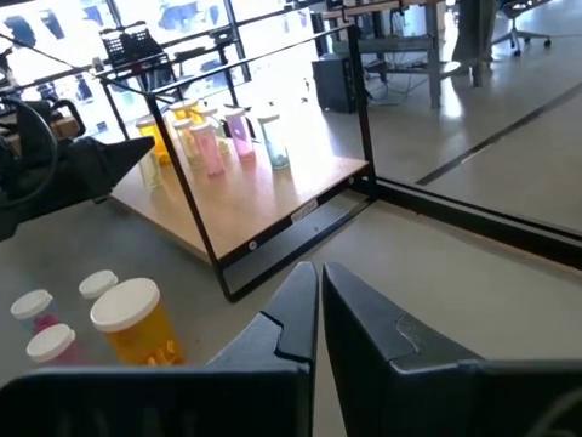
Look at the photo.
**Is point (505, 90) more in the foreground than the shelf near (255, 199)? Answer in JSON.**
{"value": false}

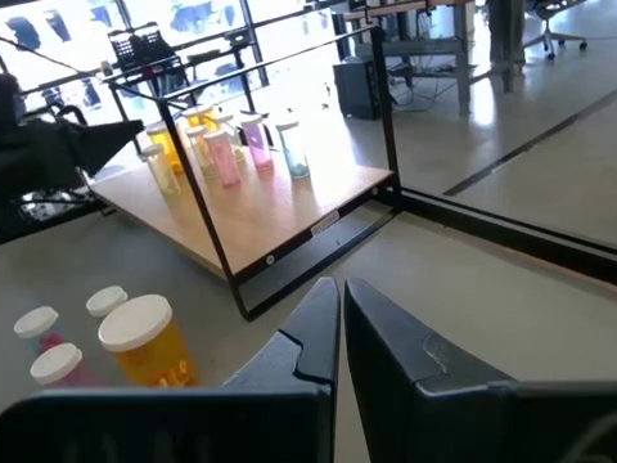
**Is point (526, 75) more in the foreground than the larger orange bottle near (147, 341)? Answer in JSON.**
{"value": false}

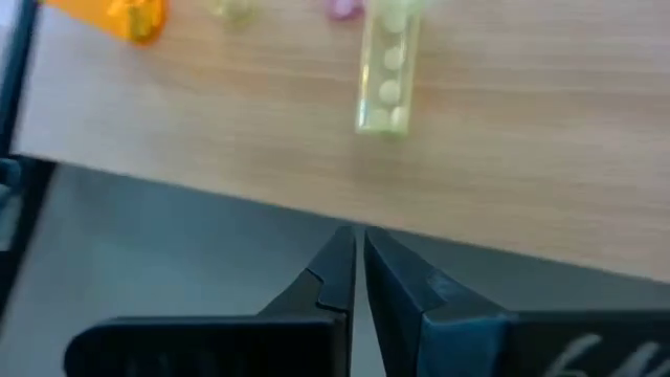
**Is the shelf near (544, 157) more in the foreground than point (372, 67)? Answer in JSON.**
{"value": true}

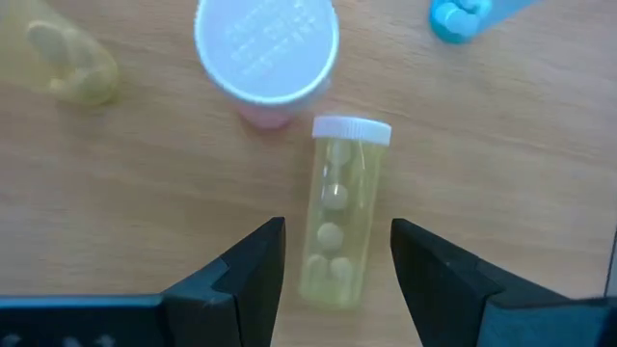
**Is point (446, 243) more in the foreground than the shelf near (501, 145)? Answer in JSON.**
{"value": true}

